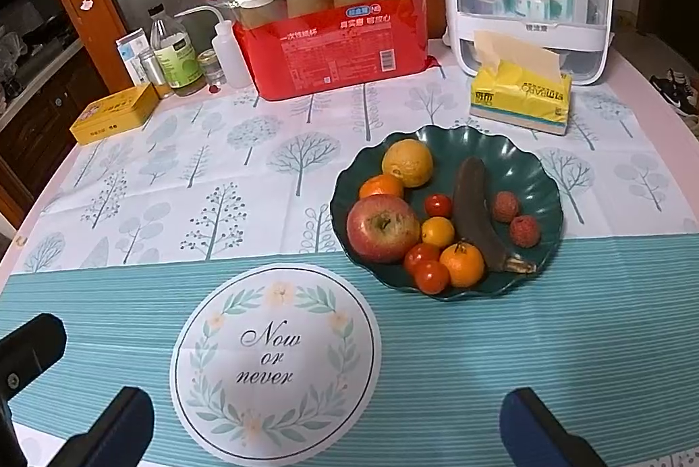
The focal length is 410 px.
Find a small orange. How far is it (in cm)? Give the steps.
Pixel: (462, 265)
Edges: (453, 244), (475, 285)
Size in the image = √((475 - 453)² + (285 - 244)²) = 47 px
Physical size ≈ 4.0 cm
Depth = focal length · physical size / size in the image = 410 · 4.0 / 47 = 34.9 cm
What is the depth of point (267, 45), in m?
0.544
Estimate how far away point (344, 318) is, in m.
0.382
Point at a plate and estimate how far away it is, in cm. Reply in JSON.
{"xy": [542, 184], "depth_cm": 39.5}
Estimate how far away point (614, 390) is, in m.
0.279
